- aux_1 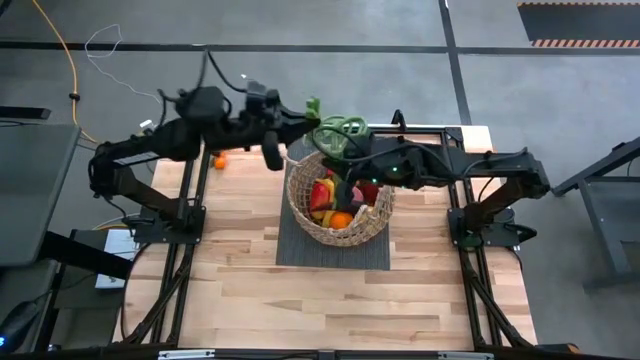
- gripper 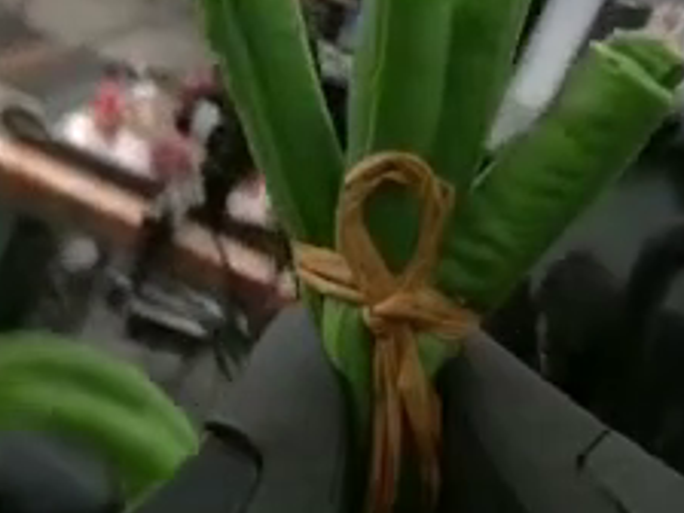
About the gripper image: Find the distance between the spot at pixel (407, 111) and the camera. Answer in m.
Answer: Its depth is about 0.09 meters.
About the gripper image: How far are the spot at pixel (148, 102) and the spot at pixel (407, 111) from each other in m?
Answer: That's roughly 2.12 meters.
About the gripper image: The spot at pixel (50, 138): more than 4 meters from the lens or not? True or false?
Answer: False.
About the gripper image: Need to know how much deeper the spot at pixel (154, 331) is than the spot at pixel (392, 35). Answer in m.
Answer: 2.53 meters, approximately.
